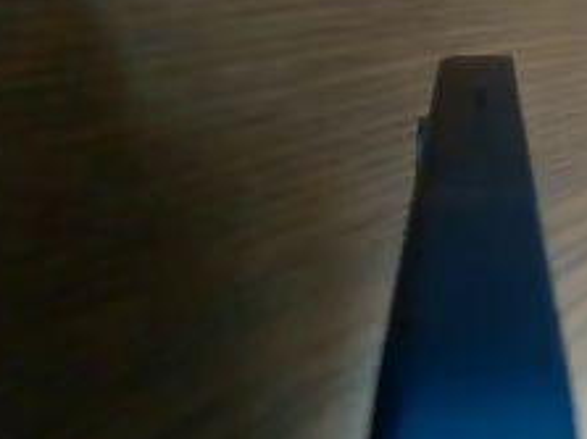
**Question:** How far is the surface at (338, 327) away from the surface at (306, 387)?
**Answer:** Approx. 0.01 meters

**Question:** Which is closer to the camera if you compare the surface at (559, 232) and the surface at (85, 122)?
**Answer:** The surface at (85, 122)

**Question:** Is the surface at (82, 314) nearer to the camera than the surface at (306, 387), or the other way round?
**Answer:** The surface at (82, 314)

**Question:** What's the depth to the surface at (290, 32)?
**Answer:** Approx. 0.12 meters

**Question:** How far does the surface at (82, 424) lie from the point of view of this shot?
**Answer:** Approx. 0.10 meters

**Question:** How far is the surface at (338, 327) from me, looking through this camera?
**Answer:** Approx. 0.13 meters

